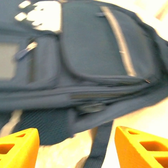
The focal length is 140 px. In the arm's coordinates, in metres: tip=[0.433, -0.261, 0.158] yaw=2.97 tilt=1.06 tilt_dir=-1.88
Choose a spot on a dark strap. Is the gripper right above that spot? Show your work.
Dark strap: pixel (101, 145)
Going straight down, the gripper lands at: (53, 154)
Gap right in the picture ≈ 0.077 m
Gap up in the picture ≈ 0.015 m
Picture right, in the arm's axes = (cos(yaw), sin(yaw)) = (cos(2.97), sin(2.97)) = (-0.985, 0.171)
Picture up, in the arm's axes = (-sin(yaw), cos(yaw)) = (-0.171, -0.985)
Move = gap right × picture right + gap up × picture up = 0.077 × (-0.985, 0.171) + 0.015 × (-0.171, -0.985) = (-0.078, -0.002) m
Goal = tip + move = (0.433, -0.261) + (-0.078, -0.002) = (0.355, -0.263) m
Distance to move = √((-0.078)² + (-0.002)²) = 0.078 m
Lined up (within 0.02 m)? 0.078 ≥ 0.02, so no
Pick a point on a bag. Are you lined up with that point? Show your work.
Bag: pixel (69, 59)
Going straight down, the gripper lands at: (53, 154)
Gap right in the picture ≈ 0.006 m
Gap up in the picture ≈ 0.132 m
Picture right, in the arm's axes = (cos(yaw), sin(yaw)) = (cos(2.97), sin(2.97)) = (-0.985, 0.171)
Picture up, in the arm's axes = (-sin(yaw), cos(yaw)) = (-0.171, -0.985)
Move = gap right × picture right + gap up × picture up = 0.006 × (-0.985, 0.171) + 0.132 × (-0.171, -0.985) = (-0.028, -0.129) m
Goal = tip + move = (0.433, -0.261) + (-0.028, -0.129) = (0.405, -0.390) m
Distance to move = √((-0.028)² + (-0.129)²) = 0.132 m
Lined up (within 0.02 m)? 0.132 ≥ 0.02, so no
